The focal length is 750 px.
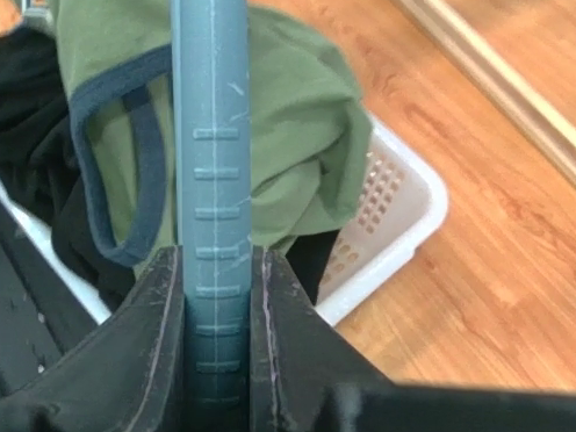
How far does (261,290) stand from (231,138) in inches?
0.91

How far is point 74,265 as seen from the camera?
20.36 inches

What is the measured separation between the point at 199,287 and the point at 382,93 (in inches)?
26.29

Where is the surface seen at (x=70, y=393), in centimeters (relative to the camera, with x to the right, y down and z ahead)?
(-2.2, 1.8, 7.6)

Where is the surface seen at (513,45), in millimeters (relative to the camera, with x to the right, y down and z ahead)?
(235, -180, 803)

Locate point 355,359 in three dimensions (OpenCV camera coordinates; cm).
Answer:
(0.8, 1.7, 8.9)

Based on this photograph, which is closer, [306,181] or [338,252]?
[306,181]

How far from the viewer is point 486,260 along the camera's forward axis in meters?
0.670

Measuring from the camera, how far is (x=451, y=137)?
73.6 centimetres

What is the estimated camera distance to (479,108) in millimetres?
755

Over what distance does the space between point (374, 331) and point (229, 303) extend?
531 mm

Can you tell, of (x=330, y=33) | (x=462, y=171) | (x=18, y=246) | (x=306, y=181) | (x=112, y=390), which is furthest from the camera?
(x=330, y=33)

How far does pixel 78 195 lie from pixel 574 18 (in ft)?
1.926

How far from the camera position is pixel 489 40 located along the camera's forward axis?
2.639 ft

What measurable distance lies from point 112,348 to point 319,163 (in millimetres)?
409

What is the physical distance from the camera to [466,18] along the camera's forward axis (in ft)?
2.685

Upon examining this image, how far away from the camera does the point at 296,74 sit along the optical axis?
1.576ft

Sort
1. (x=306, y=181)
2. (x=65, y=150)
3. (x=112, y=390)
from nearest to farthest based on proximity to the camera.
(x=112, y=390), (x=306, y=181), (x=65, y=150)

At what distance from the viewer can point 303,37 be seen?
1.901 feet

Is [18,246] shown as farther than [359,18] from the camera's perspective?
No

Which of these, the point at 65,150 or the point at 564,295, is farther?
the point at 564,295

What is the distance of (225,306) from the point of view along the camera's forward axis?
111 millimetres

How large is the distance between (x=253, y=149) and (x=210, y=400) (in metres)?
0.362
